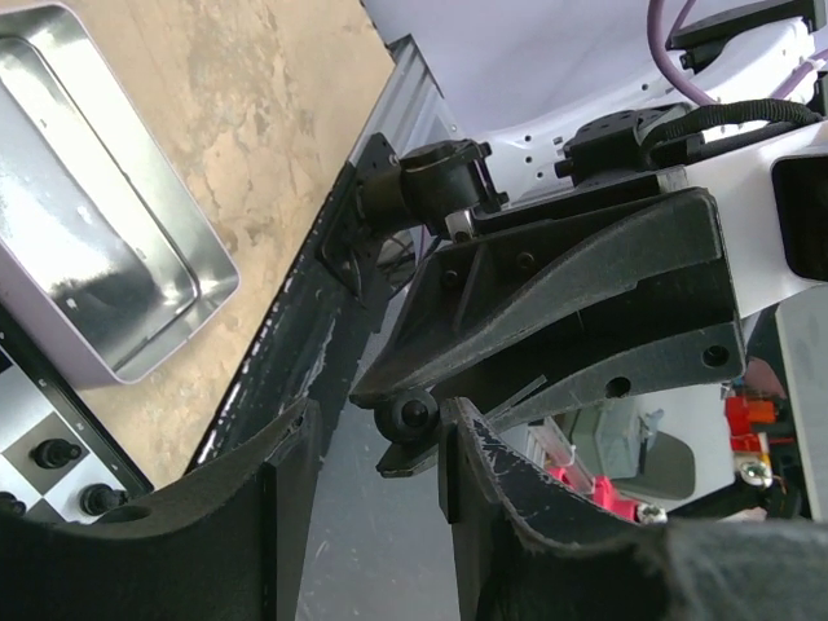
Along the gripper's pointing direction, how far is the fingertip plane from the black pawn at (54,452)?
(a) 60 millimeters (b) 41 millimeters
(a)

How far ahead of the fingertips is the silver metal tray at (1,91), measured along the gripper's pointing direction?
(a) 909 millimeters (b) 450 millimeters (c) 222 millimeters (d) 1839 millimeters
(c)

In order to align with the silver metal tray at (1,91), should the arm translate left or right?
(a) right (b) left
(b)

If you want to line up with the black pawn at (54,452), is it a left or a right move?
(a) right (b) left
(b)

